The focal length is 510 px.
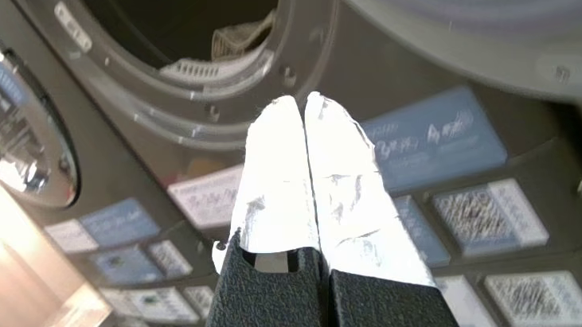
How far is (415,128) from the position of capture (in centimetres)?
56.8

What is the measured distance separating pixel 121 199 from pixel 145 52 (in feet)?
1.17

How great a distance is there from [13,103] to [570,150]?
3.280ft

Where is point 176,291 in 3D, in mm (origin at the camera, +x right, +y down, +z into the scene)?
(-267, 295, 1199)

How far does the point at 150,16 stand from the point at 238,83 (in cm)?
36.8

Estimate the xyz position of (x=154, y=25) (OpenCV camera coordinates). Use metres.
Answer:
(-0.262, -0.265, 0.959)

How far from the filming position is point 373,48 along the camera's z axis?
1.754 feet

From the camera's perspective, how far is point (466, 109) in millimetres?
529

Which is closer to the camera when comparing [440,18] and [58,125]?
[440,18]

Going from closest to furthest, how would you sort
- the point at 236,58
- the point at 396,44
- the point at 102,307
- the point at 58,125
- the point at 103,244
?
1. the point at 396,44
2. the point at 236,58
3. the point at 58,125
4. the point at 103,244
5. the point at 102,307

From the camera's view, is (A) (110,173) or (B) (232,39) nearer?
(B) (232,39)

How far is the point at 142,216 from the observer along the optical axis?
3.467ft

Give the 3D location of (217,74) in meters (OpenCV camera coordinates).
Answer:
(-0.108, -0.131, 0.743)

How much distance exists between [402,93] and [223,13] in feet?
2.21

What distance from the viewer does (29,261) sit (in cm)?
196.6

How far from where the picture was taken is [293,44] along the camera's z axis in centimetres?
61.7

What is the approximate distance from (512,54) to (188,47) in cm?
75.0

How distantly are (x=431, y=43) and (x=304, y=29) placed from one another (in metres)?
0.24

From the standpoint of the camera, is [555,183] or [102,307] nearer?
[555,183]

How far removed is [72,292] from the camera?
2.05 m

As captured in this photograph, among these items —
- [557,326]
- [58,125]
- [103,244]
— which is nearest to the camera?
[557,326]

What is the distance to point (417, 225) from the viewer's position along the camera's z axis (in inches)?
25.65

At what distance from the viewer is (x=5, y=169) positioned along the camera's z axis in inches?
49.78
